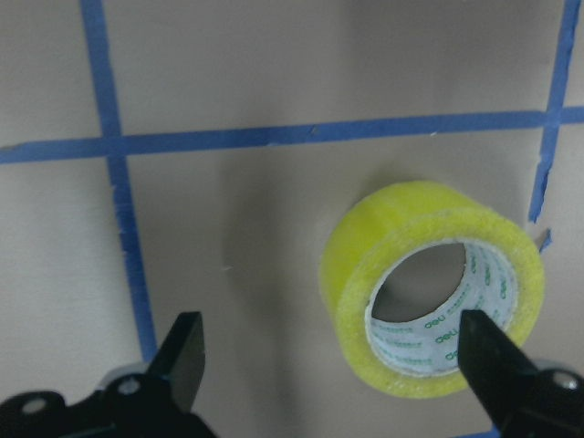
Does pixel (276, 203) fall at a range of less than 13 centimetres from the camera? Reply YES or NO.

NO

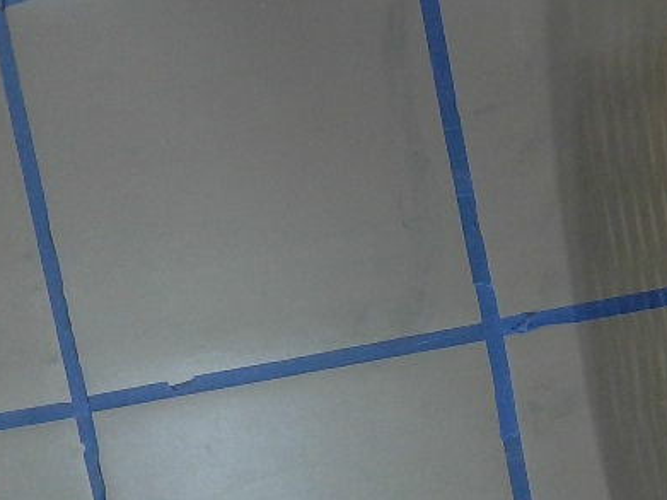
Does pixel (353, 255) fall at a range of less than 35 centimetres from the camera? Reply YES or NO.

NO

